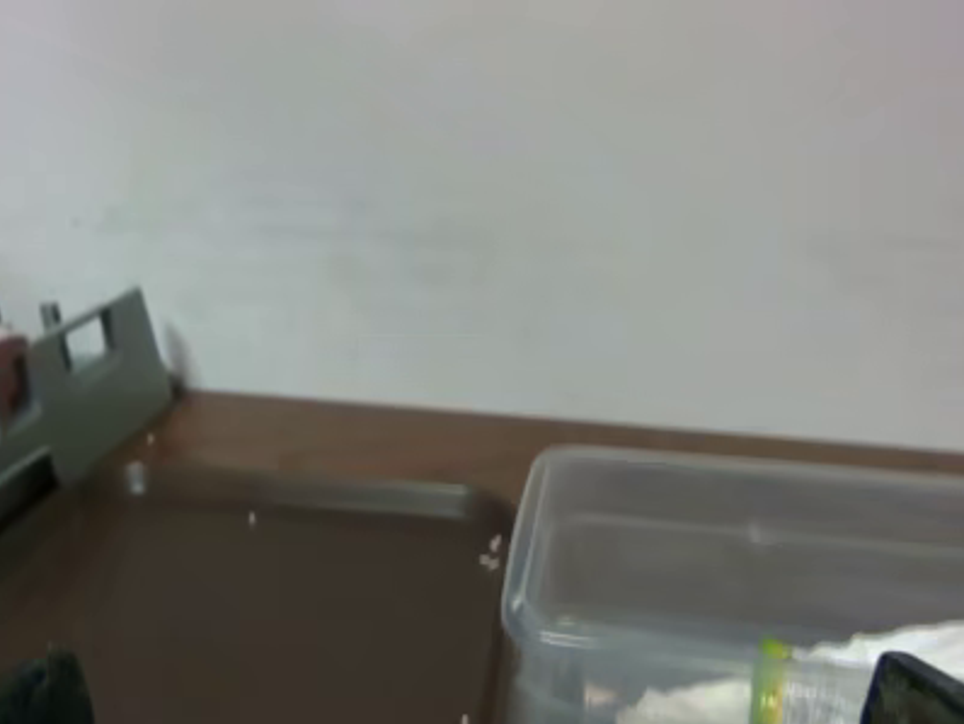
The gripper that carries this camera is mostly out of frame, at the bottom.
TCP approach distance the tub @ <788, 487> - 22.8 centimetres
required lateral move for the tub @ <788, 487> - right
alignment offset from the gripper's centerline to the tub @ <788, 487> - 13.8 centimetres to the right; 9.1 centimetres down
